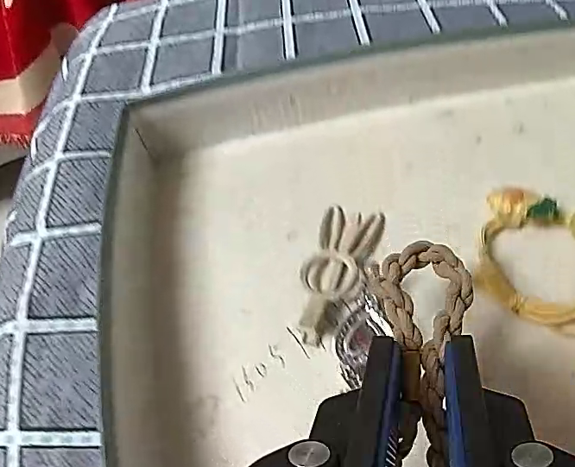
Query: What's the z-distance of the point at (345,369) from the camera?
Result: Its depth is about 15.1 cm.
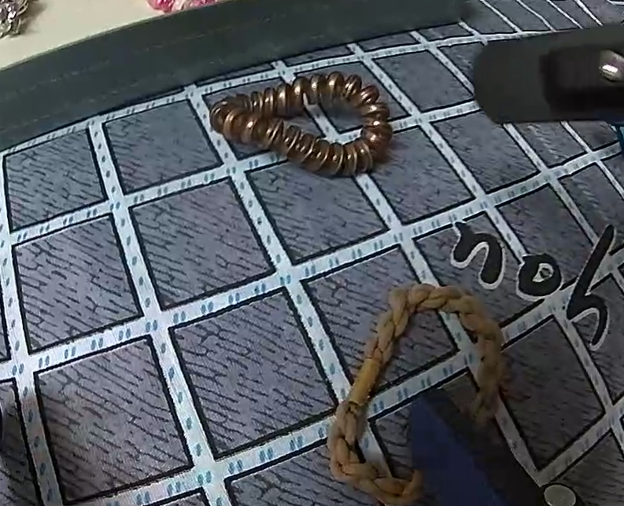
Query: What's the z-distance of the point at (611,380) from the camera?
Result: Its depth is about 13.6 cm.
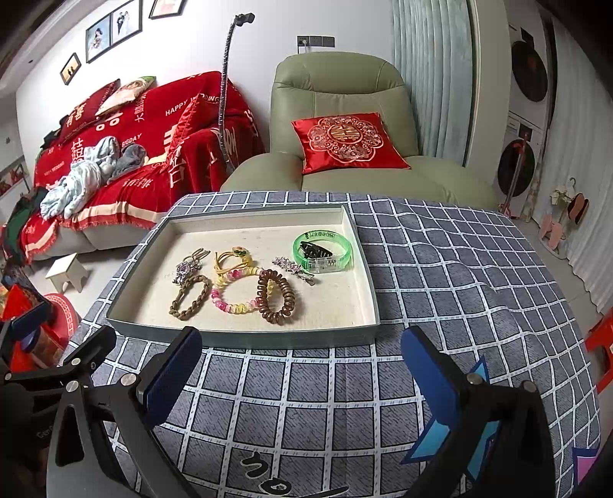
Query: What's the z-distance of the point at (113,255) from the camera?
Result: Its depth is about 122.8 cm.
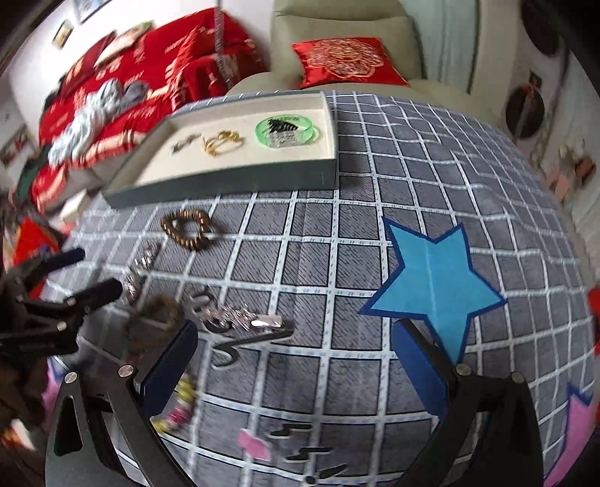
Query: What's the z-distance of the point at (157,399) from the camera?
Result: Its depth is about 6.1 cm.
